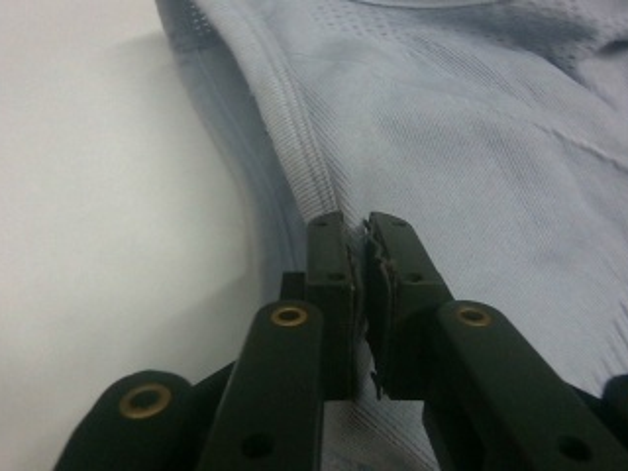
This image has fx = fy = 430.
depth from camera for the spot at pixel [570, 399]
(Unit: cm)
About 5.3 cm

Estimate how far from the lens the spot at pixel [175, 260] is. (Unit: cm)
About 15.3 cm

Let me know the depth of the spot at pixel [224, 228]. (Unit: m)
About 0.162 m

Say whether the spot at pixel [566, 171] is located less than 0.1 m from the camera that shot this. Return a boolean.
False

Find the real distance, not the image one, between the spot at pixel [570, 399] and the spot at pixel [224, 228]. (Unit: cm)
About 12.9 cm

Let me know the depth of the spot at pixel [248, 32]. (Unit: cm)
About 14.9 cm

